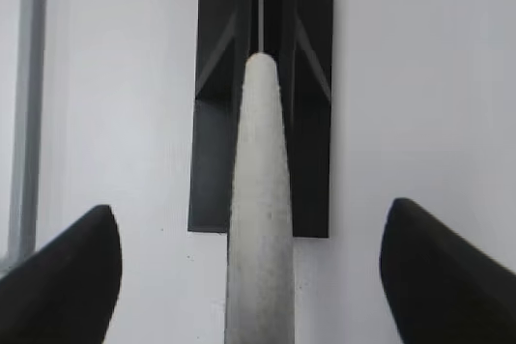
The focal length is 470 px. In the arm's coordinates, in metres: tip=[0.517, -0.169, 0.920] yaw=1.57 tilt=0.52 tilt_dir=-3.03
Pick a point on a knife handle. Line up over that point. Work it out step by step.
Knife handle: at (258, 236)
Where the gripper would land: (254, 236)
Gap right in the picture ~ 0.001 m
Gap up in the picture ~ 0.000 m
Picture right, in the arm's axes = (cos(yaw), sin(yaw)) = (cos(1.57), sin(1.57)) = (0.001, 1.000)
Picture up, in the arm's axes = (-sin(yaw), cos(yaw)) = (-1.000, 0.001)
Move = gap right * picture right + gap up * picture up = 0.001 * (0.001, 1.000) + 0.000 * (-1.000, 0.001) = (0.000, 0.001) m
Target = tip + move = (0.517, -0.169) + (0.000, 0.001) = (0.517, -0.168) m
Distance to move = sqrt(0.000**2 + 0.001**2) = 0.001 m
Lined up before the move (within 0.02 m)? 0.001 < 0.02, so yes
